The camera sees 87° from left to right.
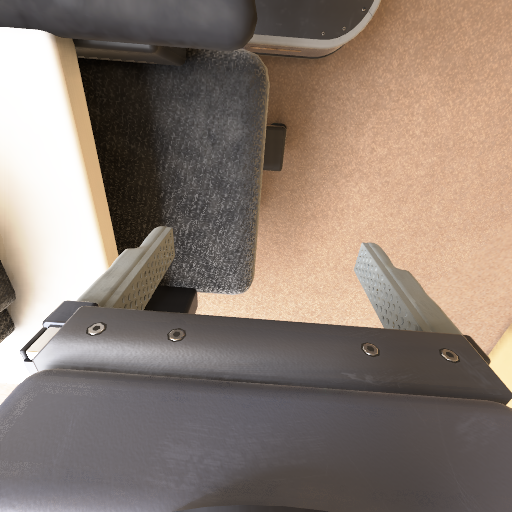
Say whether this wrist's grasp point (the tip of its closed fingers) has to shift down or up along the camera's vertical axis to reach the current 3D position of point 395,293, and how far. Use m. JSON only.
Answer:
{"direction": "down", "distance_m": 0.020}

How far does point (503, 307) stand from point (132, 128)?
1.78 metres

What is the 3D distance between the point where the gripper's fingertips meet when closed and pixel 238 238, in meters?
0.43

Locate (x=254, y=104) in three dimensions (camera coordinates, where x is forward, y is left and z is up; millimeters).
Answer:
(469, 3, 263)

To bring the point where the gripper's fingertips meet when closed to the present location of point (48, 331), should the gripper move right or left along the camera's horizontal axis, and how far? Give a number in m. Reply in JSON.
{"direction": "left", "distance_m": 0.068}

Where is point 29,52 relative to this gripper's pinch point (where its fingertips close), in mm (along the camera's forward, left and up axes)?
(134, 255, 220)

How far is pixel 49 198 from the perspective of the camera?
38.0 centimetres

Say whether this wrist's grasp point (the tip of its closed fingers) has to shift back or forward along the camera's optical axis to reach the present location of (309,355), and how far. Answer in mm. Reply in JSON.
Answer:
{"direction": "back", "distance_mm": 96}

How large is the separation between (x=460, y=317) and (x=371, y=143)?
1.05 metres

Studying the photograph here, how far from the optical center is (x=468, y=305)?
1.36 m

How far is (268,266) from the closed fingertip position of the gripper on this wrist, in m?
1.13

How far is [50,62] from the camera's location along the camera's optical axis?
30.2cm

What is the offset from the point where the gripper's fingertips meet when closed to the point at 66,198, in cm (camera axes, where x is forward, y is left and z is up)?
(21.5, 27.2, 7.7)

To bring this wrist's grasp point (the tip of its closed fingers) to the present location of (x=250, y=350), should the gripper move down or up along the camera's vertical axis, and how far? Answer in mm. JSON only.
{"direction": "down", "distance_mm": 28}

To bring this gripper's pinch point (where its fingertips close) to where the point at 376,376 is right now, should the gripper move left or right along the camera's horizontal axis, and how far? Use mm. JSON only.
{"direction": "right", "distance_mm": 22}

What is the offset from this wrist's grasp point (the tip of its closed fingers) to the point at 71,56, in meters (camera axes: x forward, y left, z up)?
(0.159, 0.227, 0.234)

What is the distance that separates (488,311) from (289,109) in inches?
55.10

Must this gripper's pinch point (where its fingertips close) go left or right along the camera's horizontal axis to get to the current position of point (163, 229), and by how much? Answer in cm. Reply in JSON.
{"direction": "left", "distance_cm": 5.8}

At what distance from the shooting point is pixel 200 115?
47.4cm

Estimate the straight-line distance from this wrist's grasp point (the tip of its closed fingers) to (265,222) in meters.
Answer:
1.03
